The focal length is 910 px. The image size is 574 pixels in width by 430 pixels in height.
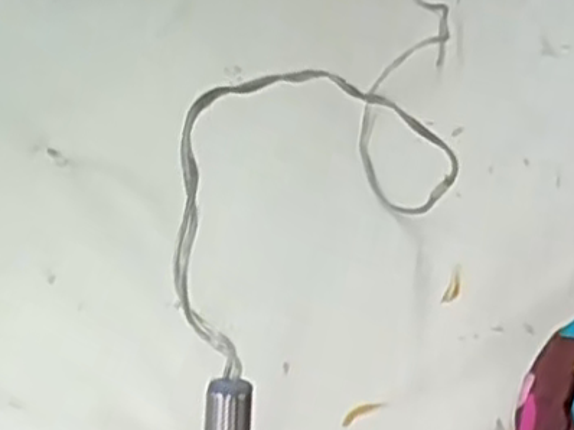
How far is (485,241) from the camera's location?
1.211 ft

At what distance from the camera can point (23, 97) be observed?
0.485m

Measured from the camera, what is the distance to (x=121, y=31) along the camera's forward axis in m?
0.541

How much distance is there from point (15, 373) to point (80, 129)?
0.149 m

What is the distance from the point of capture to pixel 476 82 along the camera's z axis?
17.85 inches

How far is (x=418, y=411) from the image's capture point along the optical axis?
0.310m

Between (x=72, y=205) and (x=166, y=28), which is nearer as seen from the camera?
(x=72, y=205)

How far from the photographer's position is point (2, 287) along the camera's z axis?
376 mm

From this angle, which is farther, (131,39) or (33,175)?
(131,39)

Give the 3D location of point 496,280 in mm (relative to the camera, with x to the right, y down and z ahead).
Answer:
(81, 25, 350)

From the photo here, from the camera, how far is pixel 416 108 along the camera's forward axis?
44.1 cm

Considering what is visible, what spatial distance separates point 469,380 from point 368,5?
1.067 feet

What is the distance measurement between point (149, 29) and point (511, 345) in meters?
0.314

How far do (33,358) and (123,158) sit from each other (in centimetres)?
11.3

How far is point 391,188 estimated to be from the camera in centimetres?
39.7

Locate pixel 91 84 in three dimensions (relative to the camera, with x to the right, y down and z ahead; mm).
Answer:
(-105, -70, 494)

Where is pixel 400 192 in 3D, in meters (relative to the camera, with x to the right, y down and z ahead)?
(0.049, -0.010, 0.389)

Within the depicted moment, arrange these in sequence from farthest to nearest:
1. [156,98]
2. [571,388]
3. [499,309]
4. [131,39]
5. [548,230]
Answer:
[131,39]
[156,98]
[548,230]
[499,309]
[571,388]

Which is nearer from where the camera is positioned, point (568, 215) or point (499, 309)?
point (499, 309)

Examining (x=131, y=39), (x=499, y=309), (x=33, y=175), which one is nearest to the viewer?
(x=499, y=309)

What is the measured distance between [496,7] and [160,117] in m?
0.210

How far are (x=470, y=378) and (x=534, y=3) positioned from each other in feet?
0.919

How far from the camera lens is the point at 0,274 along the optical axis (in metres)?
0.382
